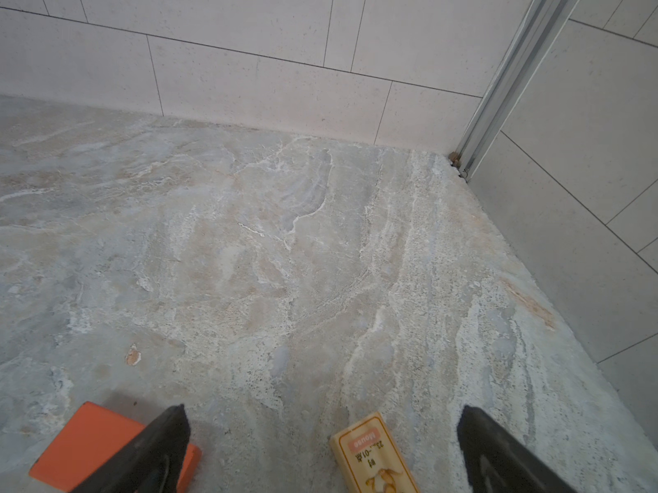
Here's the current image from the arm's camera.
Give the 3D distance separating the printed tan block at column 371, row 461 and the orange block at column 86, row 440.
A) 7 centimetres
B) 27 centimetres
C) 55 centimetres
D) 14 centimetres
D)
What's the distance from my viewpoint to the printed tan block at column 371, row 461?
A) 14 centimetres
B) 8 centimetres
C) 24 centimetres
D) 4 centimetres
A)
what depth is the orange block at column 86, row 440 at
A) 12 centimetres
B) 24 centimetres
A)
Depth estimate for the surface at column 303, row 392, please.
A) 35 centimetres
B) 74 centimetres
C) 17 centimetres
C)
Say the depth of the surface at column 351, row 266.
A) 40 centimetres
B) 25 centimetres
C) 64 centimetres
D) 102 centimetres
B)
Under 24 centimetres from the camera, the surface at column 271, row 163?
A) Yes
B) No
B)
At what distance from the camera does the surface at column 548, row 84 appear?
A) 64 centimetres
B) 37 centimetres
C) 21 centimetres
D) 12 centimetres
B)
